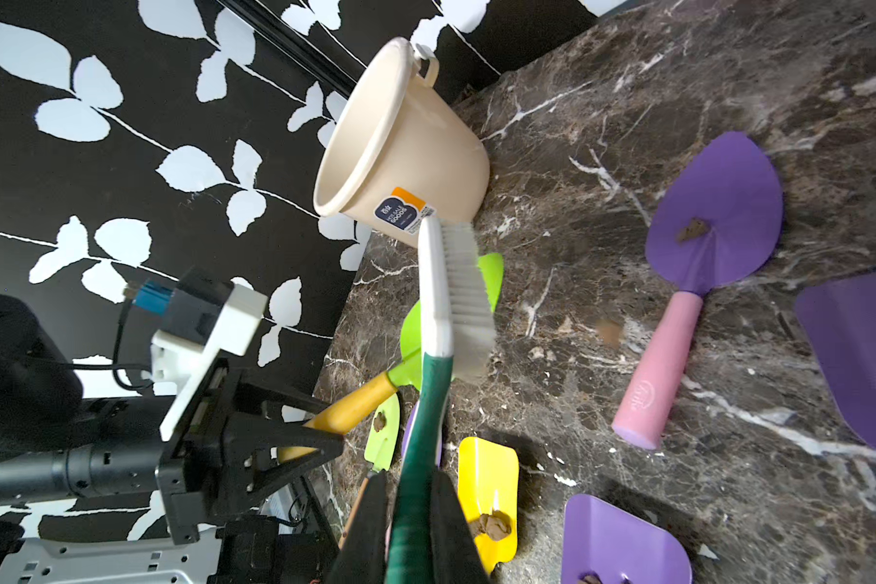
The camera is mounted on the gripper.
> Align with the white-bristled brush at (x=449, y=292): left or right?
right
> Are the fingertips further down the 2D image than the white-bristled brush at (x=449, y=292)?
yes
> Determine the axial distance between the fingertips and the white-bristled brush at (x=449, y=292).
2.2 in
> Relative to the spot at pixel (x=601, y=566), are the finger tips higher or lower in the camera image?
higher
